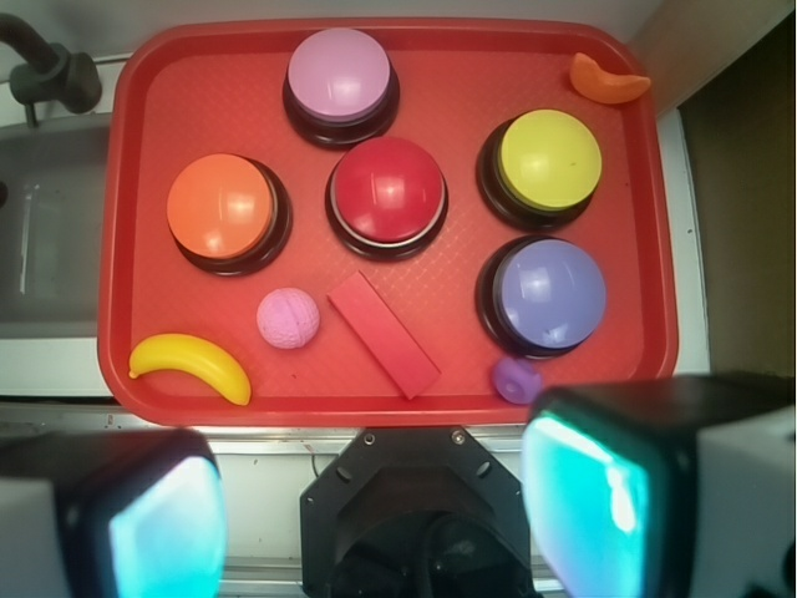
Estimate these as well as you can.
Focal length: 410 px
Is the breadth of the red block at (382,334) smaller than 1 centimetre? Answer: No
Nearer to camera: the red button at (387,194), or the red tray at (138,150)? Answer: The red button
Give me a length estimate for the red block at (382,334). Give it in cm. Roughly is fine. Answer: 9 centimetres
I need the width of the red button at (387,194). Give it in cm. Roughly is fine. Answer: 8 centimetres
